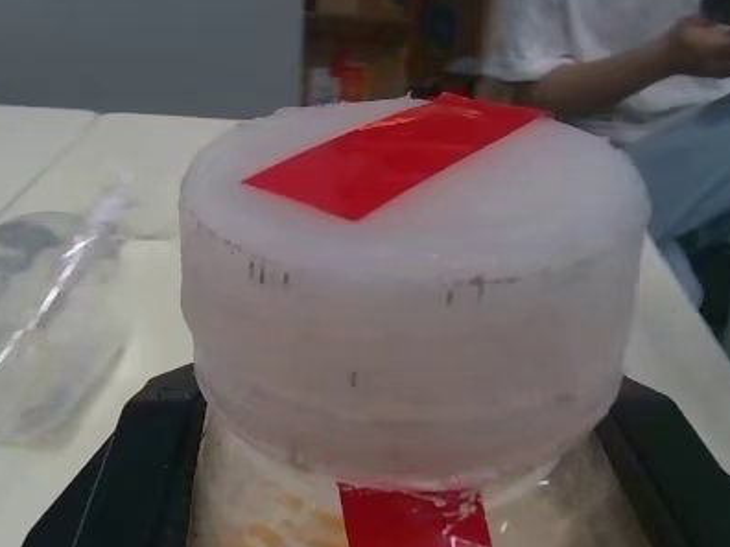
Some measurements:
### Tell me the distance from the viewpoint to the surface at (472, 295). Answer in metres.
Around 0.054 m.

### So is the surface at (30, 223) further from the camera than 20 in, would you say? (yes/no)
no

